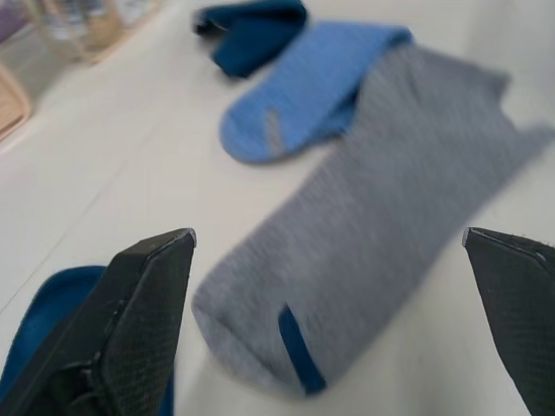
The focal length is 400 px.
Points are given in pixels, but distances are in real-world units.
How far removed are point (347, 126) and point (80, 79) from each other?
0.284 meters

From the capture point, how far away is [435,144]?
0.678ft

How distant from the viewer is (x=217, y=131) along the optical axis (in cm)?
26.9

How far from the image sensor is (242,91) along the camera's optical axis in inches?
11.41

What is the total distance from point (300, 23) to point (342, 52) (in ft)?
0.239

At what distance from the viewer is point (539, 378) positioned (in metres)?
0.070

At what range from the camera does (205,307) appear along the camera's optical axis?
0.183m

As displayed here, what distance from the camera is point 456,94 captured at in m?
0.225

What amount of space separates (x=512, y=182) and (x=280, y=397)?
0.464 feet

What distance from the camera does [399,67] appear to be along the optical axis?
0.777ft

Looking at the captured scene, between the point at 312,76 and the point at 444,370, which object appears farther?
the point at 312,76

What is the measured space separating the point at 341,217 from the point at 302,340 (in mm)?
63

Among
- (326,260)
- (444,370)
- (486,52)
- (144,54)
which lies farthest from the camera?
(144,54)

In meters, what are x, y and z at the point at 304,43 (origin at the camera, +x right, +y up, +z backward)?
(0.018, 0.106, -0.255)

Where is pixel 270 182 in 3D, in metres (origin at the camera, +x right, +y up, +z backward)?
(-0.004, 0.015, -0.226)

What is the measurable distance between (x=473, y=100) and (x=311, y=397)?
0.584 feet

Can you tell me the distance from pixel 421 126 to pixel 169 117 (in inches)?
7.07

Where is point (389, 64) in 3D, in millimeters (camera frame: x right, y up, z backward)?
(68, 87, -237)

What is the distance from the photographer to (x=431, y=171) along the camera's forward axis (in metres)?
0.198

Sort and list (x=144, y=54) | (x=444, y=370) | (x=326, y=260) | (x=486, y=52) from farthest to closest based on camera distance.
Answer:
1. (x=144, y=54)
2. (x=486, y=52)
3. (x=326, y=260)
4. (x=444, y=370)

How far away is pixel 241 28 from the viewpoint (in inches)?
11.52

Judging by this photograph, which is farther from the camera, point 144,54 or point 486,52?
point 144,54

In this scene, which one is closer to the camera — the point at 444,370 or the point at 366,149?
the point at 444,370
